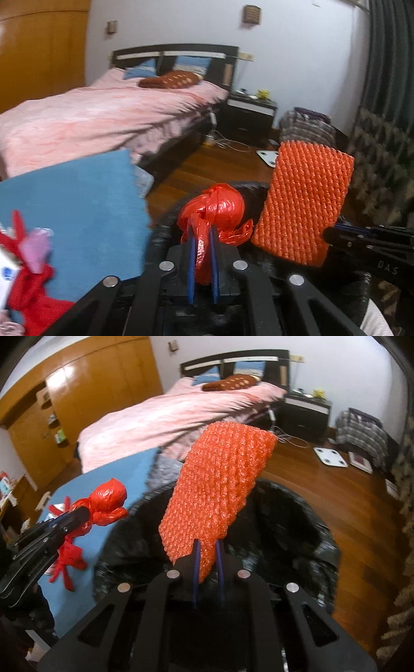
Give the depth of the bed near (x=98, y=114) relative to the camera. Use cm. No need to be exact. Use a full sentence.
The bed near (x=98, y=114) is at a depth of 68 centimetres.
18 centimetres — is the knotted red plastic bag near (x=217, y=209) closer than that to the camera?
Yes.
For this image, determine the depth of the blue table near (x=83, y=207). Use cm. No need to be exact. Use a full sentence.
Measured from the camera, the blue table near (x=83, y=207) is 26 centimetres away.
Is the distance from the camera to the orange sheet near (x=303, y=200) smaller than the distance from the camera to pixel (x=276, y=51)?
Yes.
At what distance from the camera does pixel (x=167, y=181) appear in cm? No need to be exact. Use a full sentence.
Measured from the camera, pixel (x=167, y=181) is 118 centimetres away.
